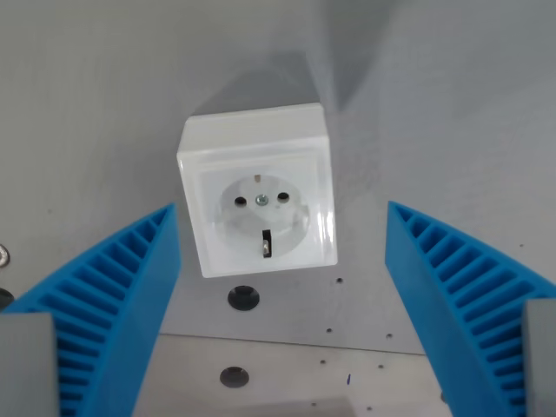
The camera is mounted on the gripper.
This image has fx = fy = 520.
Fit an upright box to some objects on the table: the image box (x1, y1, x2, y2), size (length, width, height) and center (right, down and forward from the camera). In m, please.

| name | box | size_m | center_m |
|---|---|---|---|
| white power socket | [177, 104, 337, 278] | [0.061, 0.059, 0.049] | [-0.007, -0.010, 0.237] |

